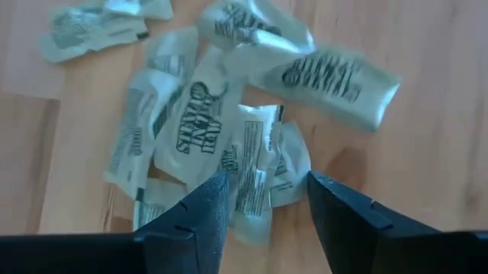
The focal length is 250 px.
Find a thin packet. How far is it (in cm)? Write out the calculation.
Pixel: (288, 189)
Opposite edges: (286, 204), (299, 129)
Apparent size = sqrt((299 - 286)**2 + (204 - 129)**2) = 76 px
Real size ~ 3.4 cm
Depth = focal length * real size / apparent size = 250 * 3.4 / 76 = 11.2 cm
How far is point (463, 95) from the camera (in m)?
0.103
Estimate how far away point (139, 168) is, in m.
0.118
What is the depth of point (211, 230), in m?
0.075
